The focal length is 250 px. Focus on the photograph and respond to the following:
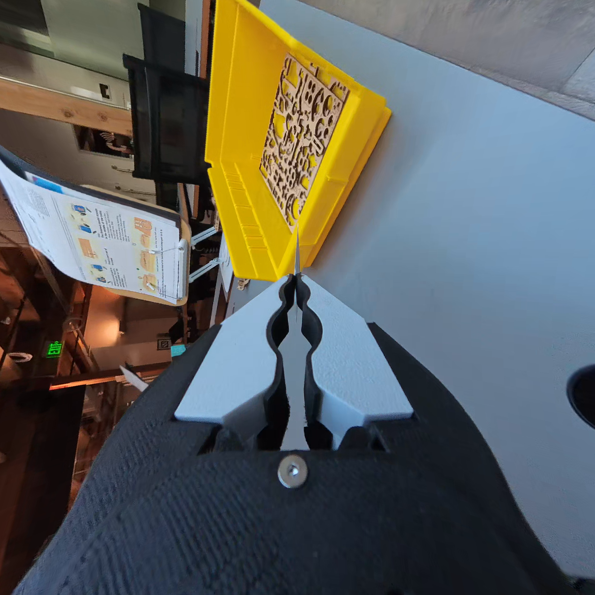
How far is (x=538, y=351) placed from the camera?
13.7 centimetres

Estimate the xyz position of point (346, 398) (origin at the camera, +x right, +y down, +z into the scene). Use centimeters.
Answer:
(1.3, 2.8, 6.8)

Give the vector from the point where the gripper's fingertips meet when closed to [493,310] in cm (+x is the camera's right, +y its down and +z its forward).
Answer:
(12.3, 2.2, 0.2)

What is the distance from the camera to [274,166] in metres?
0.403

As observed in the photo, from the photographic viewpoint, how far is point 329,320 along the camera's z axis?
0.097 m

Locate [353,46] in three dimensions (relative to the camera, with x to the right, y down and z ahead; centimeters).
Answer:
(5.6, -24.9, 24.8)

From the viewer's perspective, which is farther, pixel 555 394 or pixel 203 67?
pixel 203 67

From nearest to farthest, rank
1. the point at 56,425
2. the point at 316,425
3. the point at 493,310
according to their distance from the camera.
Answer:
1. the point at 493,310
2. the point at 316,425
3. the point at 56,425

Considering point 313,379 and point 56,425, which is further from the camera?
point 56,425

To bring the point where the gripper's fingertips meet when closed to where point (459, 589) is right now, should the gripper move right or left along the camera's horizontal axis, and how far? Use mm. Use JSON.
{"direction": "right", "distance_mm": 26}

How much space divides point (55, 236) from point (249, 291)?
46.8 centimetres

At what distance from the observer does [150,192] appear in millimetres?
4488

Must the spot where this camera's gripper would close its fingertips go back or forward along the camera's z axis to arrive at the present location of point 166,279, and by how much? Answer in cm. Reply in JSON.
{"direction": "forward", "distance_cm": 52.0}

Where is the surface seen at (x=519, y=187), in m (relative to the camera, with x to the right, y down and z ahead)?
(0.125, -0.062, 0.141)

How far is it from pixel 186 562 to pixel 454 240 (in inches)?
7.91

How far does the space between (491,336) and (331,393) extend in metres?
0.142

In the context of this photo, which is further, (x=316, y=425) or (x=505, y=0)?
(x=505, y=0)

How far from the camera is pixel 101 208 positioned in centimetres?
51.9

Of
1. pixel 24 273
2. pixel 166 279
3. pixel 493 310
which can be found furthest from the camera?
pixel 24 273

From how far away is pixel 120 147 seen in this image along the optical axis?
3.880 metres

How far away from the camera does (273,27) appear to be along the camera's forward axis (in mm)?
175

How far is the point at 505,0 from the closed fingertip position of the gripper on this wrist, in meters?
1.186

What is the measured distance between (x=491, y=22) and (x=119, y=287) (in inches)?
53.43

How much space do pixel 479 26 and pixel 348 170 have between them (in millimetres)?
1068

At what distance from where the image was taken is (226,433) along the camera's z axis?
60 mm

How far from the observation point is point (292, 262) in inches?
11.49

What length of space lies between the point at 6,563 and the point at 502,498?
6.089 meters
